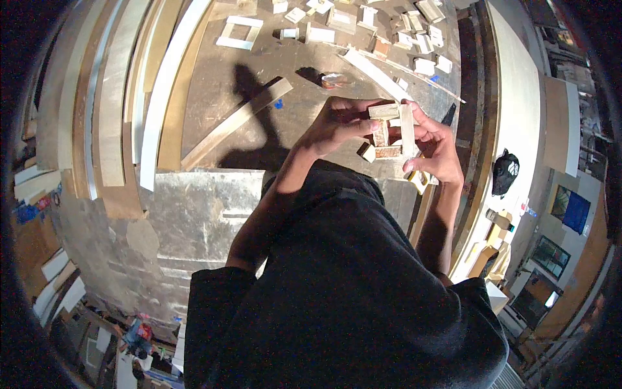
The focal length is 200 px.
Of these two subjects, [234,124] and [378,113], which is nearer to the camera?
[378,113]

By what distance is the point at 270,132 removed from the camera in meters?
0.543

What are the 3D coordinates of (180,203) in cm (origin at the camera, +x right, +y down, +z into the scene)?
(-94.8, 6.9, 117.6)

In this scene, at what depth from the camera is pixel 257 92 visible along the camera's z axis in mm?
493

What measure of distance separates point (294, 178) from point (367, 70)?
0.459 m

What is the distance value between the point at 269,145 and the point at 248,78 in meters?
0.212

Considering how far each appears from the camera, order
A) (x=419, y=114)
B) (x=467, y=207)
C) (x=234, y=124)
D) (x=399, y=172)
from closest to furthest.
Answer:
(x=419, y=114)
(x=234, y=124)
(x=399, y=172)
(x=467, y=207)

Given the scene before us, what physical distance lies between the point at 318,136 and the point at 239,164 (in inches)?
14.18

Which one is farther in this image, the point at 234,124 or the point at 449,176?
the point at 234,124

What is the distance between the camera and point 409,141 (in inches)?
9.54

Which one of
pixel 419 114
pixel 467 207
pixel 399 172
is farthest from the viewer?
pixel 467 207

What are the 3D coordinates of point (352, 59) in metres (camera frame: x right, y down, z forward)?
(0.112, -0.407, 0.504)

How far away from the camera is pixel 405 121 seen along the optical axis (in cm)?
23.6

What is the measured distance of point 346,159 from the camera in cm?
60.5

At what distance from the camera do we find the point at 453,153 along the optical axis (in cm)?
25.2

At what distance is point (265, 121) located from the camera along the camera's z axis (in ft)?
1.737

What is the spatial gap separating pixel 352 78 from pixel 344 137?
39.2 cm

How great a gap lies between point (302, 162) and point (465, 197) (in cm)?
123.8

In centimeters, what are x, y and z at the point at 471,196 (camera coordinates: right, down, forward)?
(96.9, 1.7, 96.1)

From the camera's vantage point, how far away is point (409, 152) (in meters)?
0.247

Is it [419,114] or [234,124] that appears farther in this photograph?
[234,124]

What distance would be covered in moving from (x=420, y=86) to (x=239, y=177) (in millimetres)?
1142

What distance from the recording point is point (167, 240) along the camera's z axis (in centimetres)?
119.8
